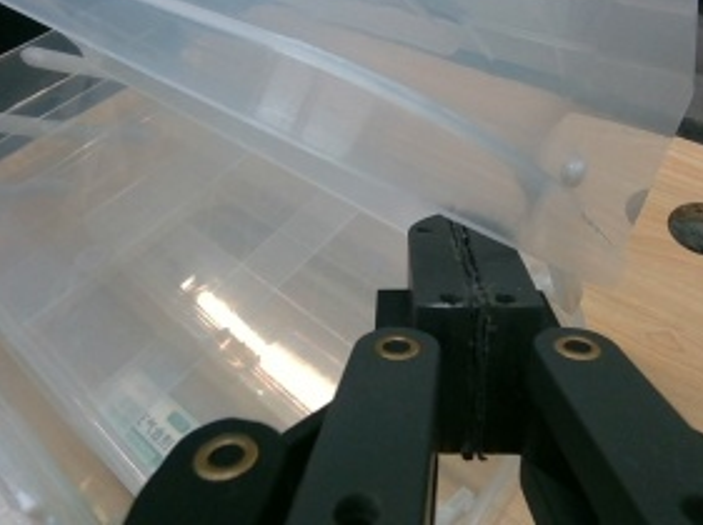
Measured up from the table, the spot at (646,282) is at 0.0 cm.
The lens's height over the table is 29.5 cm.
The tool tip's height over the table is 20.8 cm.
